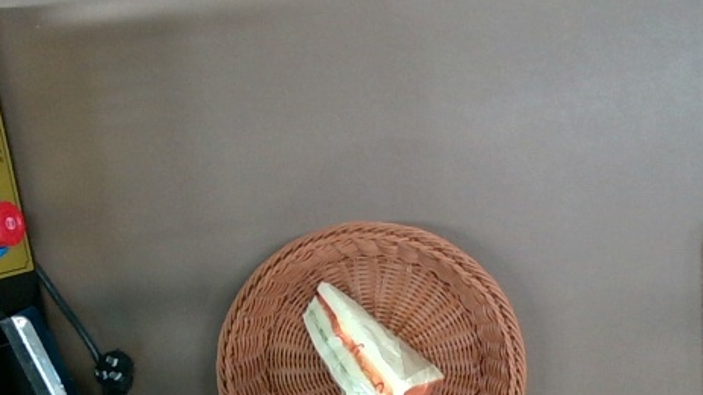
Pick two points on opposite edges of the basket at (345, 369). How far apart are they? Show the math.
True span ≈ 29.3 cm
Edges: (216, 369), (526, 369)
Span in the image = 526 - 216 = 310 px
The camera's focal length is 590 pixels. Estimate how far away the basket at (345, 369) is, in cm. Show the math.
Distance from the camera = focal length · true span / span in the image = 590 · 29.3 / 310 = 55.8 cm
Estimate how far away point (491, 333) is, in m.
0.574
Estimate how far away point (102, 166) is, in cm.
58.3
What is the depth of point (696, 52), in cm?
55.9
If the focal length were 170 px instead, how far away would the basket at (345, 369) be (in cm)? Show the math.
Distance from the camera = focal length · true span / span in the image = 170 · 29.3 / 310 = 16.1 cm
